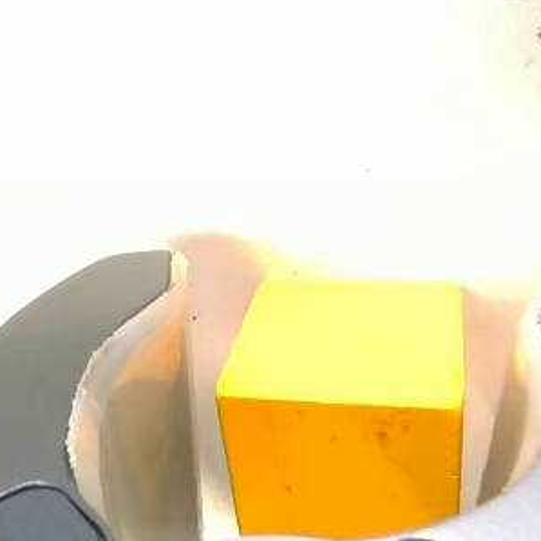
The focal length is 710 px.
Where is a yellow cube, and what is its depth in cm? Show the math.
Location: (342, 379)
Edges: (219, 409), (462, 409)
Size in pixels = 462 − 219 = 243 px
Actual size ≈ 3.8 cm
Depth = focal length × actual size / size in pixels = 710 × 3.8 / 243 = 11.1 cm
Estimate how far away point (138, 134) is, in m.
0.142
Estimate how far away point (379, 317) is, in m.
0.127
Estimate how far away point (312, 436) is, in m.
0.115
